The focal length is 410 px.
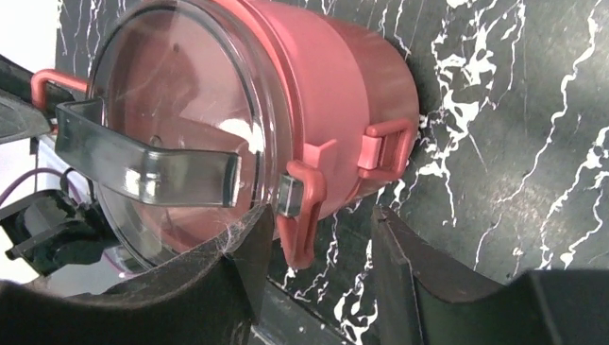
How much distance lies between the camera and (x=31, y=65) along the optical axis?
2.243 ft

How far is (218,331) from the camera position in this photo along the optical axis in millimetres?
82

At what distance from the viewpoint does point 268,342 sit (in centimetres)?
46.9

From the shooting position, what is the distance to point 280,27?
19.0 cm

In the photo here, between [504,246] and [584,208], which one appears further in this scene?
[504,246]

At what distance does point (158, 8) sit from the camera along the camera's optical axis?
7.84 inches

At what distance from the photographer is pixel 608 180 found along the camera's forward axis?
245mm

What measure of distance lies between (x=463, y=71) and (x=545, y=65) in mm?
55

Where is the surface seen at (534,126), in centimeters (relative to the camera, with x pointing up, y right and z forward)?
(3.2, 15.8, 26.6)

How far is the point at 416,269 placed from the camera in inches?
3.23

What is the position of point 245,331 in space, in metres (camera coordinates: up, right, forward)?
(-0.041, -0.015, 0.107)

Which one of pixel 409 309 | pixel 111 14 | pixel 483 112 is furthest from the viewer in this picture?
pixel 111 14

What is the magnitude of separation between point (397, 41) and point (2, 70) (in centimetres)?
26.2

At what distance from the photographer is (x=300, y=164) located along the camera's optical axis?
0.15m

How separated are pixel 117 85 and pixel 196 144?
0.227 feet

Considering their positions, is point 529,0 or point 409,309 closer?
point 409,309

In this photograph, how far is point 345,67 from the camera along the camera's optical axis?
21.9 cm

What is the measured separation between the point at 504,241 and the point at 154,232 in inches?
9.39

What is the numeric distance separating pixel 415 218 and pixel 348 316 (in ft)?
0.41

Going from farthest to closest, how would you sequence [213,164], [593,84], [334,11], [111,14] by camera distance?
[111,14] → [334,11] → [593,84] → [213,164]

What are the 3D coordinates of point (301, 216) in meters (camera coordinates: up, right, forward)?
(-0.016, -0.001, 0.149)

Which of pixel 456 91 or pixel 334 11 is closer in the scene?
pixel 456 91

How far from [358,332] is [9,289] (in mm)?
386
